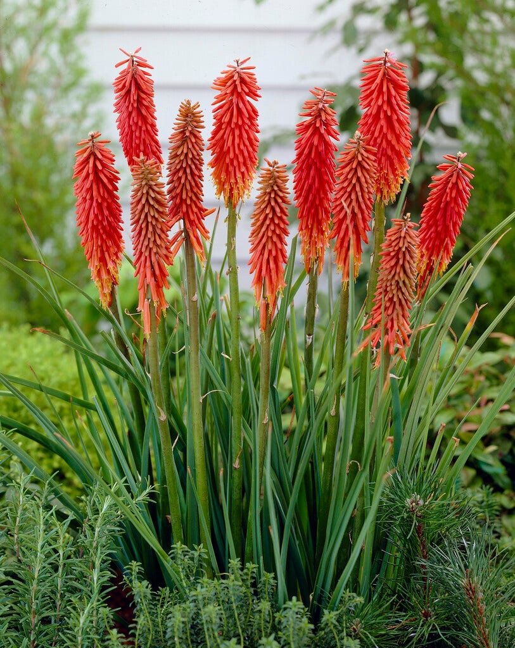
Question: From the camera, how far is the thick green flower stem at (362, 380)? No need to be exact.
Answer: 98 centimeters.

